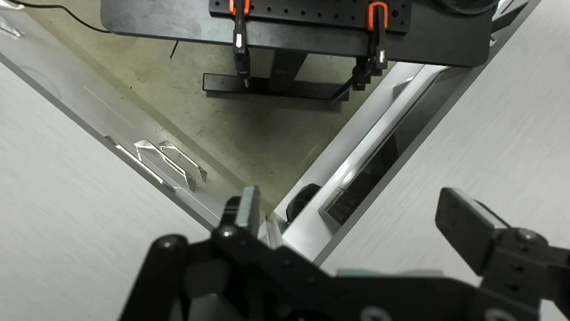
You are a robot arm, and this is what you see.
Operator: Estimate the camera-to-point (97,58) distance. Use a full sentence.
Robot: Relative to the camera, point (97,58) sits at a depth of 1.43 metres.
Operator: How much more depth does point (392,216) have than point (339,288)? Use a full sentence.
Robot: Point (392,216) sits deeper in the scene than point (339,288), by 0.45 metres.
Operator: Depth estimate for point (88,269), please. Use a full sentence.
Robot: The camera is separated from point (88,269) by 0.49 metres.
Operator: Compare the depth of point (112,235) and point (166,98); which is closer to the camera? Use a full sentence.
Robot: Between point (166,98) and point (112,235), the nearer to the camera turns out to be point (112,235).
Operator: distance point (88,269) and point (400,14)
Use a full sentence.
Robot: The direct distance between point (88,269) and point (400,14) works out to 0.64 metres.
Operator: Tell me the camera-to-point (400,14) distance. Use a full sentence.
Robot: Point (400,14) lies at roughly 0.55 metres from the camera.
